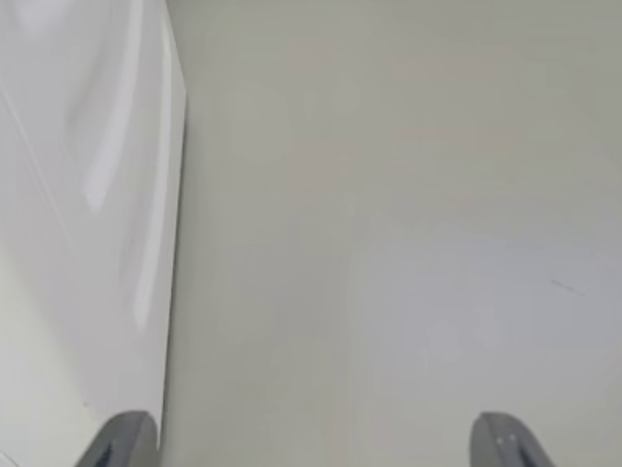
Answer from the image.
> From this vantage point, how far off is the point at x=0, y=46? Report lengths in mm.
That's 291 millimeters.
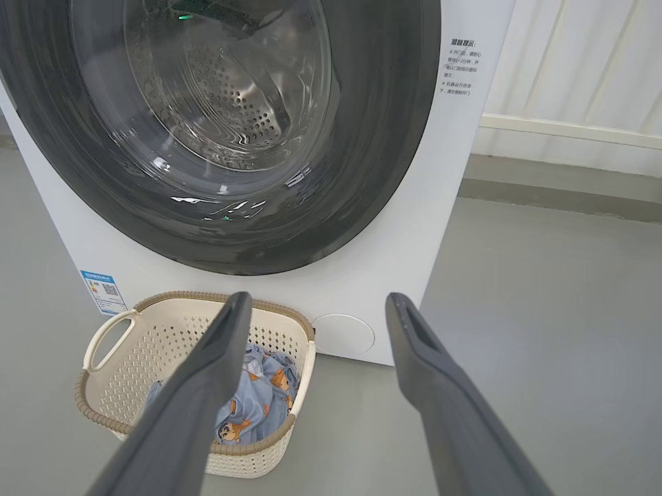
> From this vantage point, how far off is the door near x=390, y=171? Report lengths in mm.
That's 330 millimeters.
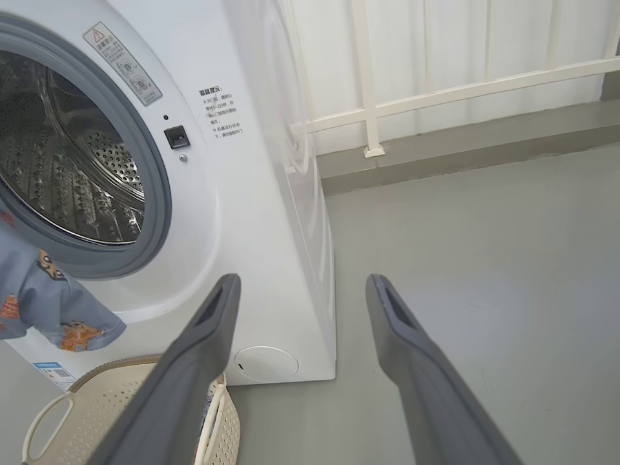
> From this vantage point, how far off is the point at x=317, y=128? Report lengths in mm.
That's 1047 millimeters.
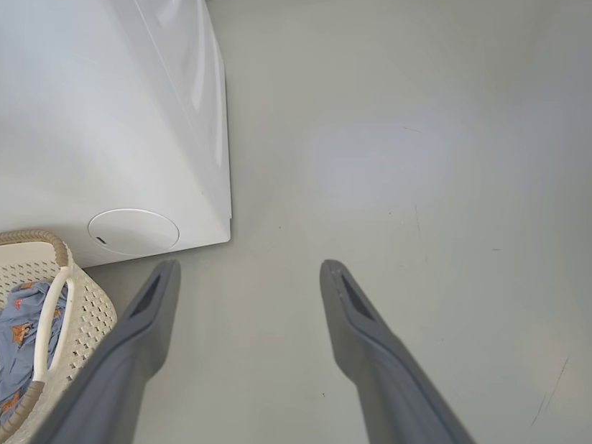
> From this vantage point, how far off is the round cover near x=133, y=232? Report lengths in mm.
That's 394 millimeters.
